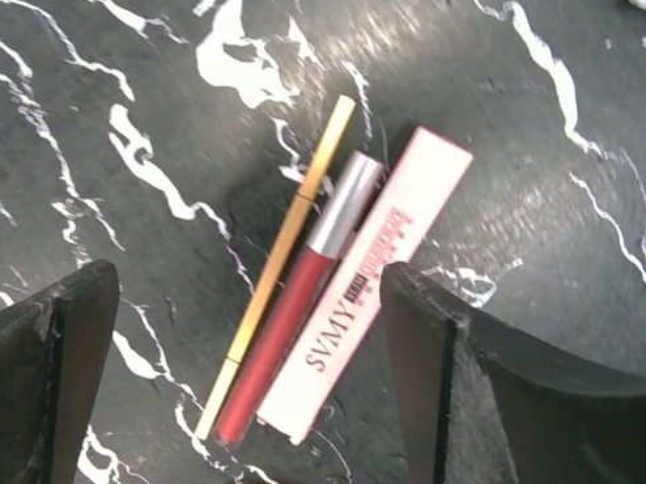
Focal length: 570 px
<question>If you guide a person sharing the camera's view toward the tall pink cardboard box at x=434, y=162 by clock directions, with 12 straight ahead, is it closer to 9 o'clock or 3 o'clock?</question>
<answer>3 o'clock</answer>
<question>Looking at this photo's reflection in a mirror, which side of the picture is the tall pink cardboard box at x=434, y=162 on, left or right?</question>
<answer>left</answer>
